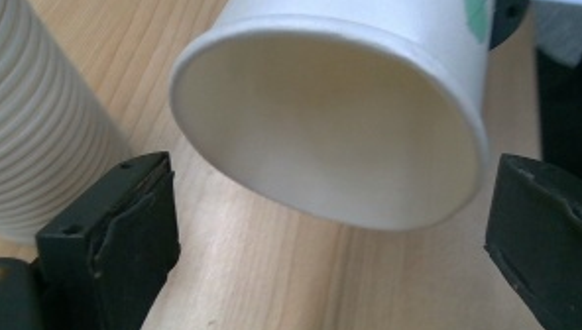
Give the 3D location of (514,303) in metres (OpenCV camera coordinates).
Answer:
(0.091, 0.057, 0.168)

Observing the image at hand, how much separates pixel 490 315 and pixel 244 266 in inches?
4.05

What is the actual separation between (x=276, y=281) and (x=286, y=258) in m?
0.011

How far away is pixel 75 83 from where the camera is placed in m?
0.166

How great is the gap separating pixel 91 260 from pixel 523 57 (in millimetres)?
241

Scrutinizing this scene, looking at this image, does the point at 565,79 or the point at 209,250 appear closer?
the point at 209,250

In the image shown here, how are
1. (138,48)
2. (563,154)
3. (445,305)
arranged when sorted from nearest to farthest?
(445,305) → (138,48) → (563,154)

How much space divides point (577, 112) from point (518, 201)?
0.278 meters

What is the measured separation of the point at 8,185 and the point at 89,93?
49 millimetres

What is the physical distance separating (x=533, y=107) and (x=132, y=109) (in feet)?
0.684

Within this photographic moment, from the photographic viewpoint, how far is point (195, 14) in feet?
0.855

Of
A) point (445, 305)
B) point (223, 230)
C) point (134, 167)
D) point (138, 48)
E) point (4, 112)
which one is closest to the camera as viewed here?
point (134, 167)

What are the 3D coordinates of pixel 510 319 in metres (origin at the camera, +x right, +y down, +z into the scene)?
(0.088, 0.062, 0.165)

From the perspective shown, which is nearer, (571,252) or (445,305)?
(571,252)

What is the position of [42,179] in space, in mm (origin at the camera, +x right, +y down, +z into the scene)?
(-91, 6, 158)

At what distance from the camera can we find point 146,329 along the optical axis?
0.562 ft

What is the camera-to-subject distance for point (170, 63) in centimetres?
24.2

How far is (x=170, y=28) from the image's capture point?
25.6cm

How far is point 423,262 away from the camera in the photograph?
178mm

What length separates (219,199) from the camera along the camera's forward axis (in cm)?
19.8

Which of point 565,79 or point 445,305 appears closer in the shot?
point 445,305

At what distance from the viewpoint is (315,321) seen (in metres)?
0.169

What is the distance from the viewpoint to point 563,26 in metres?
0.890
